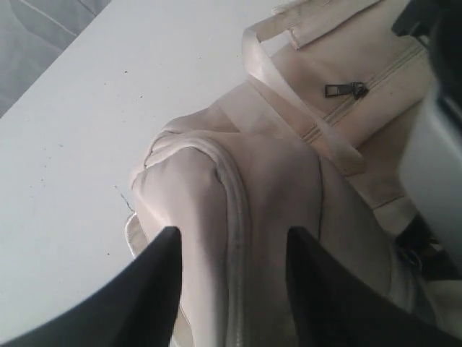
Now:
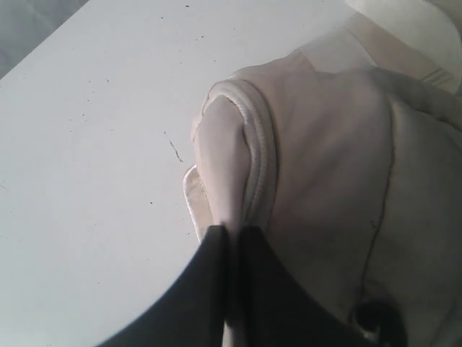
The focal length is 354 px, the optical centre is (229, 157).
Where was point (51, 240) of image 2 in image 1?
[18, 303]
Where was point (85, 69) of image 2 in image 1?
[41, 138]
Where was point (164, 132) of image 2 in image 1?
[115, 186]
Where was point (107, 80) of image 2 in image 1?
[61, 145]
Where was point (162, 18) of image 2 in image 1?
[105, 84]
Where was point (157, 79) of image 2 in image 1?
[104, 138]
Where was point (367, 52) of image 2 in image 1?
[273, 95]
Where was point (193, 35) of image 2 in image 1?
[133, 96]
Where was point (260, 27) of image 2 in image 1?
[189, 83]
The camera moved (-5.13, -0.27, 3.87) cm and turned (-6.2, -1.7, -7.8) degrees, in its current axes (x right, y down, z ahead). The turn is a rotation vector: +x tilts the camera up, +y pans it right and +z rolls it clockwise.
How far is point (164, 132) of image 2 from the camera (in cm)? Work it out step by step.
Match in image 1: (115, 186)
Lens distortion: small
Corrected for the turn = (115, 186) rotated by (6.2, 1.7, 7.8) degrees = (126, 133)
Parallax in x = 126 − 164 = -38 px
Pixels from centre = 126 − 229 = -103 px
Depth = (focal length × move right − pixels from centre × move ahead) ÷ parallax = (354 × (-5.13) − (-103) × 3.87) ÷ (-38) = (-1816.02 − (-398.61)) ÷ (-38) = -1417.41 ÷ (-38) = 37.3 cm
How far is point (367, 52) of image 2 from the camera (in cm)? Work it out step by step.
Match in image 1: (273, 95)
Lens distortion: small
Corrected for the turn = (273, 95) rotated by (6.2, 1.7, 7.8) degrees = (296, 62)
Parallax in x = 296 − 367 = -71 px
Pixels from centre = 296 − 229 = 67 px
Depth = (focal length × move right − pixels from centre × move ahead) ÷ parallax = (354 × (-5.13) − 67 × 3.87) ÷ (-71) = (-1816.02 − 259.29) ÷ (-71) = -2075.31 ÷ (-71) = 29.2 cm
